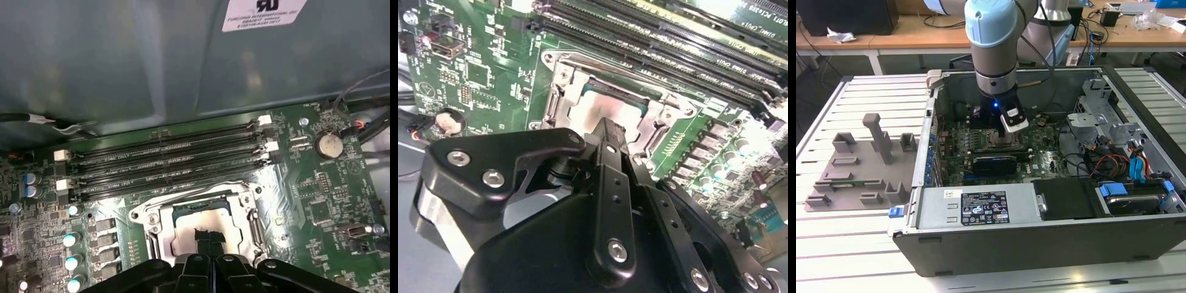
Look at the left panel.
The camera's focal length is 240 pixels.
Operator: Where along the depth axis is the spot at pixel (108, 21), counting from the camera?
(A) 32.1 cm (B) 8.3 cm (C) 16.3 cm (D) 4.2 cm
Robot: B
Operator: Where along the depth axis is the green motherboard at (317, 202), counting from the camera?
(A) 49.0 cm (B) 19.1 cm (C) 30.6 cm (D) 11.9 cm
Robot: B
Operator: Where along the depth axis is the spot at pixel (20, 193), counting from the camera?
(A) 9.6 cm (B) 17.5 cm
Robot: B
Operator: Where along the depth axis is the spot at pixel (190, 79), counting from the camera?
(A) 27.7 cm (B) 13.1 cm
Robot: B
